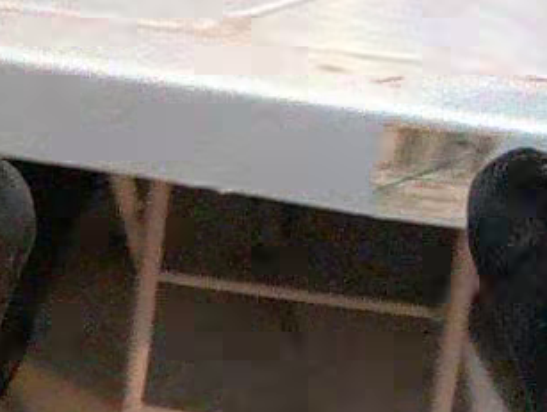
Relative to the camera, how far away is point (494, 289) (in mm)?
97

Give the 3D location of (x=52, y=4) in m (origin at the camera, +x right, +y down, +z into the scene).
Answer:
(-0.083, -0.076, 0.262)

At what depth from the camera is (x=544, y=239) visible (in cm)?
8.6

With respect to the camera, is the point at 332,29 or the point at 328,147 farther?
the point at 332,29

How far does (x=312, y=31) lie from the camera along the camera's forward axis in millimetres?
260

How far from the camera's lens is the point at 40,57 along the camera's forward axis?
0.742ft

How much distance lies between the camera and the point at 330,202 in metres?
0.230

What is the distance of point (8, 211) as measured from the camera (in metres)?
0.091

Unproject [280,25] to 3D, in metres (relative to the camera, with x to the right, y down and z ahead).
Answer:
(0.002, -0.066, 0.262)

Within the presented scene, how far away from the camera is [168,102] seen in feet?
0.728

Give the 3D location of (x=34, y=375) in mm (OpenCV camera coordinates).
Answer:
(-314, 222, 940)

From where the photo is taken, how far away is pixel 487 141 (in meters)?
0.216

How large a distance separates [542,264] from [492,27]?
0.686 ft

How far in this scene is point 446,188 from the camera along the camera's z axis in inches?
8.78

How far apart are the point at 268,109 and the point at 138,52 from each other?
0.169 feet

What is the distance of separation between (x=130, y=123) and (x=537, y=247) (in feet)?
0.525

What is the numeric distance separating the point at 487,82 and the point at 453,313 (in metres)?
0.577

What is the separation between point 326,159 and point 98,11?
10.6 centimetres

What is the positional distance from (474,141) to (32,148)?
0.138 metres
